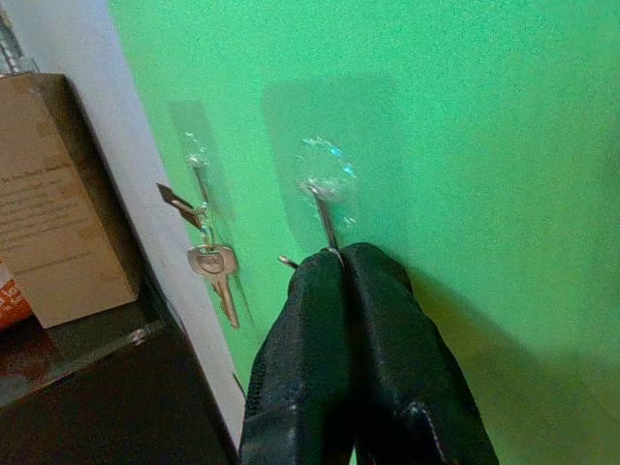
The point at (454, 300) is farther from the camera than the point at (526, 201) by 21 mm.
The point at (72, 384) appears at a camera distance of 578 mm.
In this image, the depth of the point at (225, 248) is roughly 202 mm.
